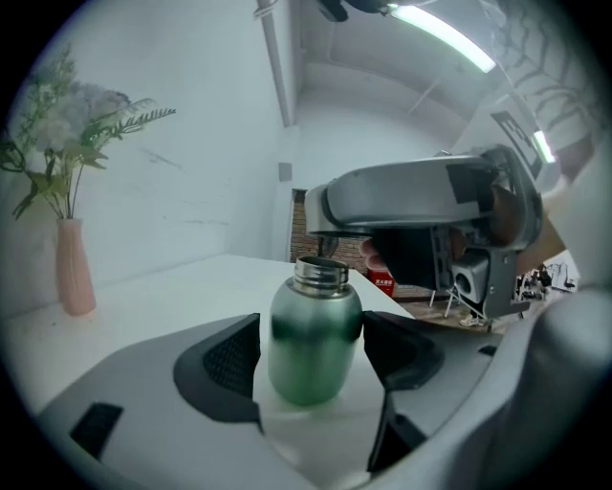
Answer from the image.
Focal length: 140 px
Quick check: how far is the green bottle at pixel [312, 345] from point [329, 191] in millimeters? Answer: ~96 millimeters
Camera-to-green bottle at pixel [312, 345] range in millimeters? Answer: ~88 millimeters
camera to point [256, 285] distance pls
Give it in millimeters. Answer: ~338 millimeters
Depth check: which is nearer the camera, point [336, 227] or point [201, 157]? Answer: Point [336, 227]
